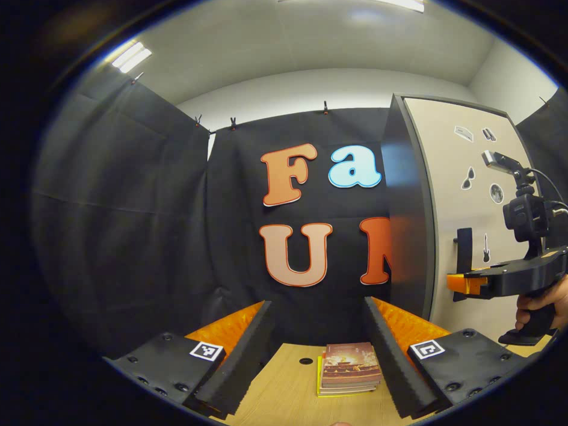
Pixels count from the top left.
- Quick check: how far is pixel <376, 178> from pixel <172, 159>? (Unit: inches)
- Roughly 35.3 in.
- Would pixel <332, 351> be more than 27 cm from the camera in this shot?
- Yes.
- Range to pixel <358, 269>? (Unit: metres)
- Roughly 0.666 m.
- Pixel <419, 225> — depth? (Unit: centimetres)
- Roughly 30.9 cm.
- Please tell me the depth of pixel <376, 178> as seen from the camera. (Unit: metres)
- Roughly 0.698 m.
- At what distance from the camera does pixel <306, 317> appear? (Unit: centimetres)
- Roughly 71.8 cm.
